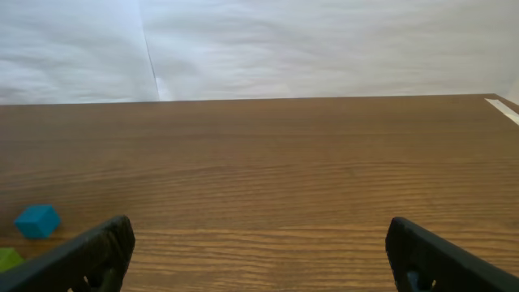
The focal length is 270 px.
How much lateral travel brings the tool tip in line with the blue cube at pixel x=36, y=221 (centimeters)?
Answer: left by 25
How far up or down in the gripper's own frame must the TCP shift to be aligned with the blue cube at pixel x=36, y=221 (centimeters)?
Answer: down by 14
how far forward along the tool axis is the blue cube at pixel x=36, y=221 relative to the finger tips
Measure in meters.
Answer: 0.14
